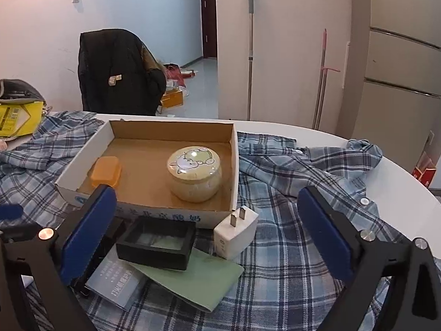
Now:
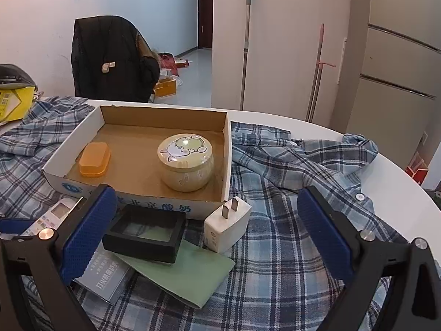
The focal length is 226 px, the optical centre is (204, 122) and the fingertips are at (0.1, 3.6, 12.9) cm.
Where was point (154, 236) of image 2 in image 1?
[166, 245]
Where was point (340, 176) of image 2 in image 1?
[345, 182]
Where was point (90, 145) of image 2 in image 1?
[101, 159]
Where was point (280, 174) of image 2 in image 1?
[286, 182]
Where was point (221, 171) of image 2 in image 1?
[229, 181]
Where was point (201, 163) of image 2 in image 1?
[210, 175]
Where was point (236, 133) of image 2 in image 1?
[243, 143]
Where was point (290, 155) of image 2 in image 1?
[295, 163]
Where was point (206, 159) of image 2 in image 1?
[214, 170]
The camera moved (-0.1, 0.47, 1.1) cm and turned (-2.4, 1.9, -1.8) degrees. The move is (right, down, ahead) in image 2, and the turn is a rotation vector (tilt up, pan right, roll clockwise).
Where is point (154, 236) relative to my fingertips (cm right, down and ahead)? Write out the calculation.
Match in image 1: (166, 245)
Lens distortion: too large to triangulate
Depth by eye ≈ 20.4 cm
Right of the camera ≈ -5.1 cm
Down from the camera ≈ 11.5 cm
Offset = (right, down, depth) - fingertips = (-5.1, 11.5, 20.4) - (0.1, 3.6, 12.9) = (-5.2, 7.9, 7.5) cm
Between the fingers? no
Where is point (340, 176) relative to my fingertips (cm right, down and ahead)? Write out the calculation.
Match in image 1: (345, 182)
Lens distortion: too large to triangulate
Depth by eye ≈ 25.8 cm
Right of the camera ≈ 18.3 cm
Down from the camera ≈ 7.3 cm
Offset = (right, down, depth) - fingertips = (18.3, 7.3, 25.8) - (0.1, 3.6, 12.9) = (18.2, 3.7, 12.9) cm
Between the fingers? no
